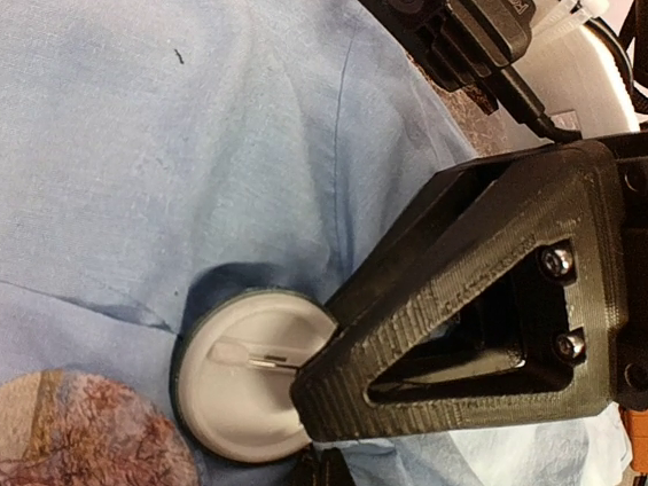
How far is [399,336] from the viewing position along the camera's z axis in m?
0.07

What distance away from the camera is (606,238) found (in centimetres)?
7.1

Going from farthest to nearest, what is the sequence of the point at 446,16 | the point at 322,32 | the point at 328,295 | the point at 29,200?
the point at 322,32
the point at 328,295
the point at 446,16
the point at 29,200

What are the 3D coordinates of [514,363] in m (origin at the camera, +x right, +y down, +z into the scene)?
(0.050, 0.031, 0.092)

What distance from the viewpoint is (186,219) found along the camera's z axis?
78mm

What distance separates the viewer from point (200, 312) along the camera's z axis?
0.268 feet

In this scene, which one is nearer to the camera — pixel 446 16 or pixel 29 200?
pixel 29 200

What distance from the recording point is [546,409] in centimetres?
7.7

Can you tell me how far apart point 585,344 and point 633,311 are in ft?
0.05

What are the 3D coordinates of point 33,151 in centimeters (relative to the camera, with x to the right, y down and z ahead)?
(-5.9, -1.9, 6.3)

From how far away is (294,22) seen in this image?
12.1 cm

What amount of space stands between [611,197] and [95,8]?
0.13 meters

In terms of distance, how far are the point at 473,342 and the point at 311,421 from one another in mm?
55

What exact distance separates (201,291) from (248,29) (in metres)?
0.07

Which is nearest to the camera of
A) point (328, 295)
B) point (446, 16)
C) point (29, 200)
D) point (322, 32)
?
point (29, 200)

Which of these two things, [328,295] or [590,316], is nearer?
[590,316]

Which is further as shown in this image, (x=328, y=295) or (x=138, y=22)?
(x=328, y=295)

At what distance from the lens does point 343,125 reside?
0.12m

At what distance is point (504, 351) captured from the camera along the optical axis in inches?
3.73

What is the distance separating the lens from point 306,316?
0.09 meters

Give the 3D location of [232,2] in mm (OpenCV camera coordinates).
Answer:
(-24, -65, 90)

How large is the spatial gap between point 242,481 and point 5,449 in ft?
0.18

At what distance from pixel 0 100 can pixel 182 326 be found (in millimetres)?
64
